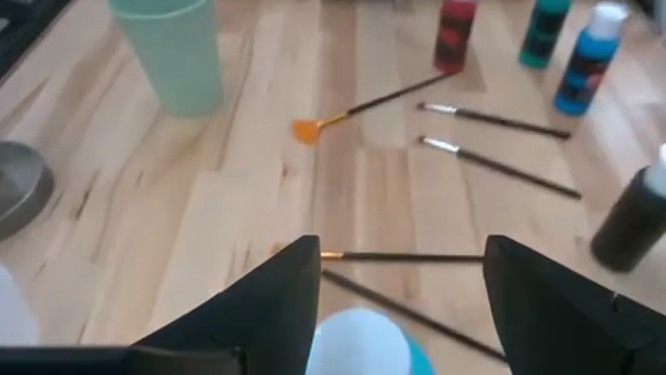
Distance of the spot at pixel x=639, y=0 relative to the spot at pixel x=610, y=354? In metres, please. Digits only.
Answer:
0.665
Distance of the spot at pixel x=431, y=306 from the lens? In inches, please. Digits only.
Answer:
11.8
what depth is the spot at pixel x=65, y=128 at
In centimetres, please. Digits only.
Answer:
42.8
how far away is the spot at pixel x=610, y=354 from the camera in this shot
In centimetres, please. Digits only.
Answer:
5.9
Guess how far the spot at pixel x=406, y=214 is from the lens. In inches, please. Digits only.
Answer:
13.7
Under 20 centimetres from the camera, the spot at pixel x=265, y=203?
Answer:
no
